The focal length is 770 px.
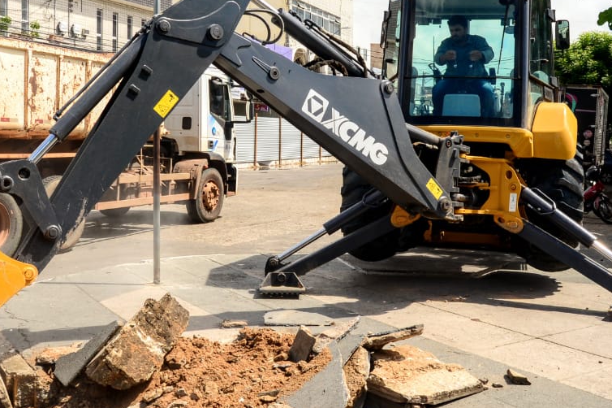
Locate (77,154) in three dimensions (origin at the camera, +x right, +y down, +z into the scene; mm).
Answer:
(-1467, -315, 4894)

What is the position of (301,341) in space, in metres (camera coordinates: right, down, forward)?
(-0.03, 0.95, 5.40)

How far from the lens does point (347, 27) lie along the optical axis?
5000cm

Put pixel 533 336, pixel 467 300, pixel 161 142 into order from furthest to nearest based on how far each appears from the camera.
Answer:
1. pixel 161 142
2. pixel 467 300
3. pixel 533 336

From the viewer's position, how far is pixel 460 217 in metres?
7.35

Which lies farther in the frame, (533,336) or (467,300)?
(467,300)

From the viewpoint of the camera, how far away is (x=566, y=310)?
7.49m

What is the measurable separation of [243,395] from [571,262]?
13.1 ft

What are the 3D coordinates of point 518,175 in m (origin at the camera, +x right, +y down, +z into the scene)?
(2.10, -0.29, 7.70)

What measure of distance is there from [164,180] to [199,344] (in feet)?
24.9

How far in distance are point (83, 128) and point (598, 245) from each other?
7079 millimetres

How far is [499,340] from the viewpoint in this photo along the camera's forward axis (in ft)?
20.8

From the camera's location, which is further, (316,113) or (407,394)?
(316,113)

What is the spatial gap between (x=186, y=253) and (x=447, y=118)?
4696 mm

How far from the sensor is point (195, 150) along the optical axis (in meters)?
14.3

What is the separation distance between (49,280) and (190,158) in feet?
20.7

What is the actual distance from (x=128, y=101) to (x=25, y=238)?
110 cm

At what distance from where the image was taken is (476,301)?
782 cm

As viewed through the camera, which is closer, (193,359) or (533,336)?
(193,359)

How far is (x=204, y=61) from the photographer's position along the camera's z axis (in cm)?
529

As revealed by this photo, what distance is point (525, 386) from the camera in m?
5.25

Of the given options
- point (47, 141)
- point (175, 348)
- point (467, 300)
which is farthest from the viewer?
point (467, 300)

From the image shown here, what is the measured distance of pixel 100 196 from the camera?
490 centimetres
